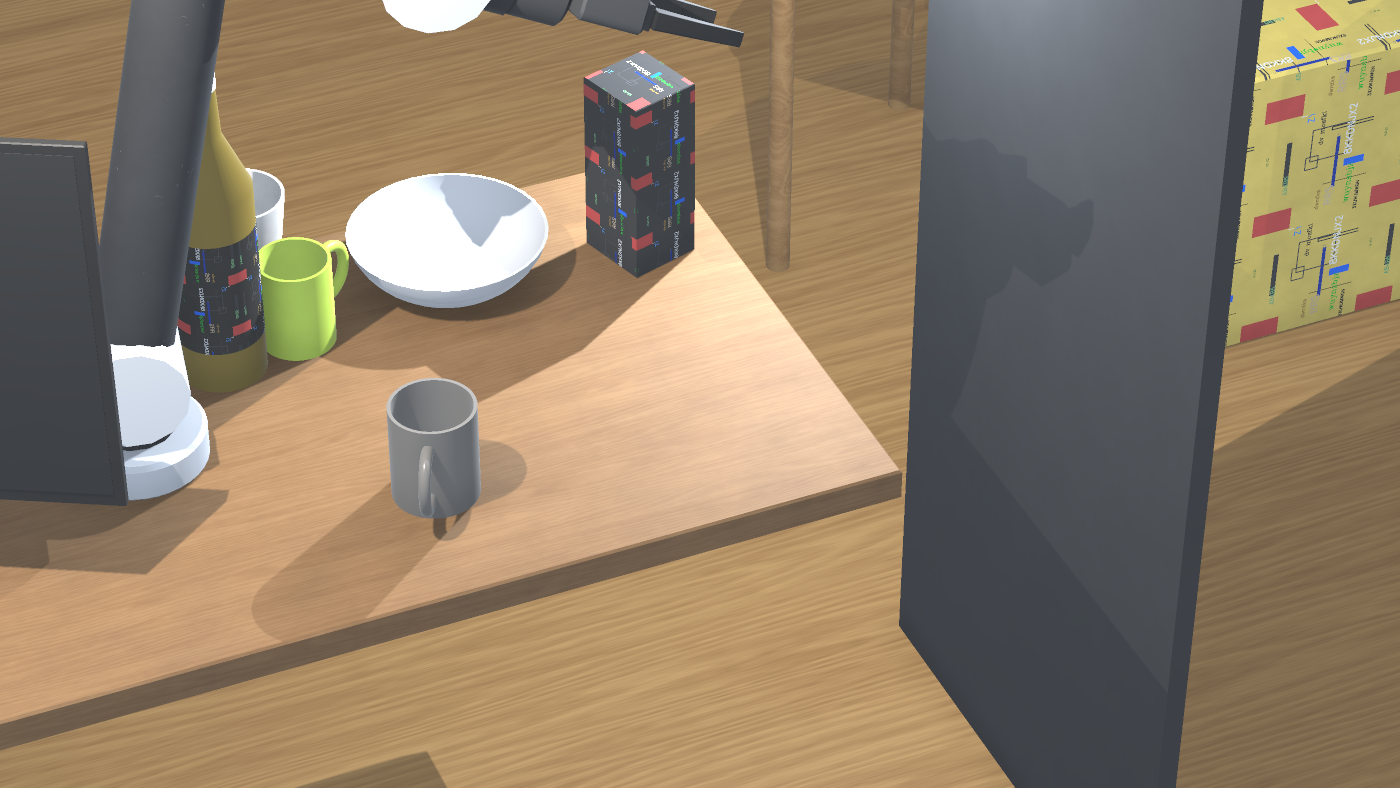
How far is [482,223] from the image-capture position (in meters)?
3.377

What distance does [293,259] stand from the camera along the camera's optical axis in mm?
3256

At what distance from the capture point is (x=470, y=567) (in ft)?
9.952

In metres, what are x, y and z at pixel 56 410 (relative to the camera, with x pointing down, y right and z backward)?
(0.013, -0.494, -2.911)

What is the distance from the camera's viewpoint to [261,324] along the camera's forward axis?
3202 mm

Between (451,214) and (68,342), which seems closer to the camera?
(68,342)

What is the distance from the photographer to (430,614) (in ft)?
9.867

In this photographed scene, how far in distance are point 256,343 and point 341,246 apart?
125 mm

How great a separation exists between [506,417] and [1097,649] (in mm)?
680

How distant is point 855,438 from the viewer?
316.5 cm

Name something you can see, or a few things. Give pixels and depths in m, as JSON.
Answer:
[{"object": "bowl", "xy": [447, 238], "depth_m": 3.376}, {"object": "box", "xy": [639, 163], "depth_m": 3.268}]

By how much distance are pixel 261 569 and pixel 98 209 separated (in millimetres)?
1664

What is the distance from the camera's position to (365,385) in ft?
10.561

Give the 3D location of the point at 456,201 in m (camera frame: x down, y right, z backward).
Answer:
(-0.172, -0.217, -3.383)

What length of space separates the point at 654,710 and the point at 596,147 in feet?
2.671

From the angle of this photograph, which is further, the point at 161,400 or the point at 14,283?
the point at 161,400

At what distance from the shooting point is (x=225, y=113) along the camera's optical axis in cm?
477.4

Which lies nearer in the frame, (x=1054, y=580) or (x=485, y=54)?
(x=1054, y=580)
